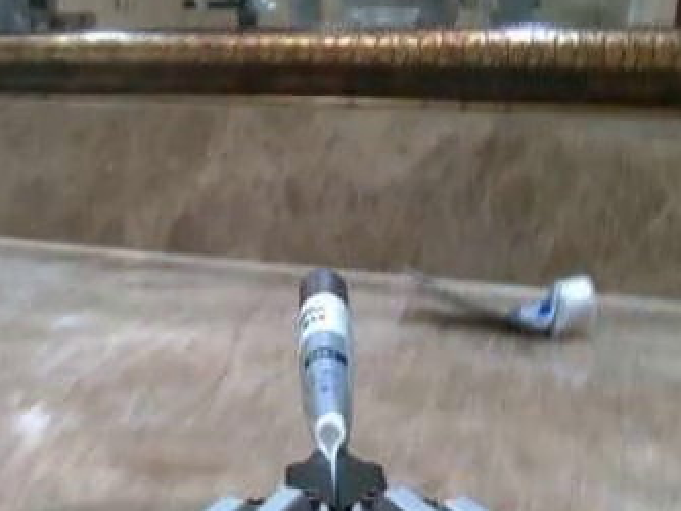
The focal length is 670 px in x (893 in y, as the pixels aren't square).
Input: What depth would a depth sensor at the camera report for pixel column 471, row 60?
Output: 60.8 cm
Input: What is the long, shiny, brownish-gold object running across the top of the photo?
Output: A metallic tube or rail
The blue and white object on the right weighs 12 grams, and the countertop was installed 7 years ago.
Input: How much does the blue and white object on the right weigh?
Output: 12 grams
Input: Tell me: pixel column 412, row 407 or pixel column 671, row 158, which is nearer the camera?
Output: Pixel column 412, row 407
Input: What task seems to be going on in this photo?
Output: Picking up or moving small objects
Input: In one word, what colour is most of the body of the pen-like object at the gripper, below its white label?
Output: Grey
